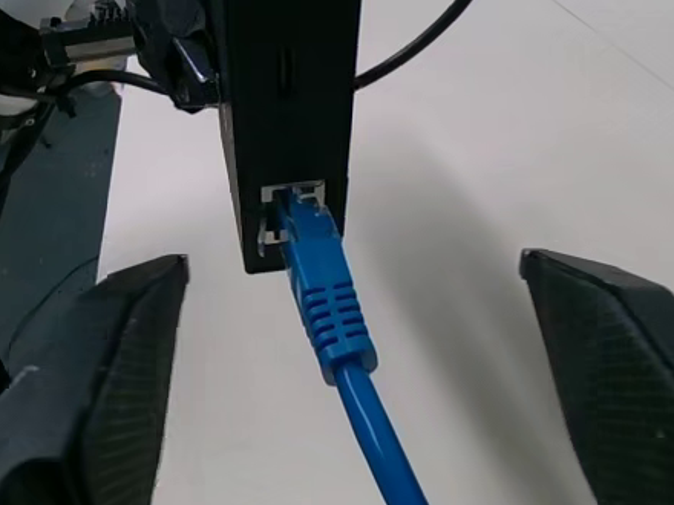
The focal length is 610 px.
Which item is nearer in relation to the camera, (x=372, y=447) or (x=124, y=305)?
(x=124, y=305)

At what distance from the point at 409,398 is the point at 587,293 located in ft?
0.674

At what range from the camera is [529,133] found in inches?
14.69

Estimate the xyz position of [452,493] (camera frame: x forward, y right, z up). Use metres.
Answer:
(0.245, 0.045, -0.094)

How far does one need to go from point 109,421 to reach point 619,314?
6.0 cm

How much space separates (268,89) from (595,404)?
7.8 centimetres

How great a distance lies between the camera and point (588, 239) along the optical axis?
0.309 metres

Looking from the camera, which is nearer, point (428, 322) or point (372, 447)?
point (372, 447)

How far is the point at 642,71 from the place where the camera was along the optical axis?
38.1 centimetres

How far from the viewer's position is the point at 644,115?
0.355 metres

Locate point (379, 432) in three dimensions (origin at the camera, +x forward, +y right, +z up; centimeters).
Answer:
(10.1, 0.7, -2.9)

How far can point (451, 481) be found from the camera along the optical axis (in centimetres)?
24.9

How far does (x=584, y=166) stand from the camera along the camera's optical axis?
0.343 metres

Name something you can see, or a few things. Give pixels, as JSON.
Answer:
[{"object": "blue Ethernet cable", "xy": [334, 309]}]

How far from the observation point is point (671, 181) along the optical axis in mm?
318

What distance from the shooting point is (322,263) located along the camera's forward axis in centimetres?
12.6

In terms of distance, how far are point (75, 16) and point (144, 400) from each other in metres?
0.222

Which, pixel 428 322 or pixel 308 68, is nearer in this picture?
pixel 308 68
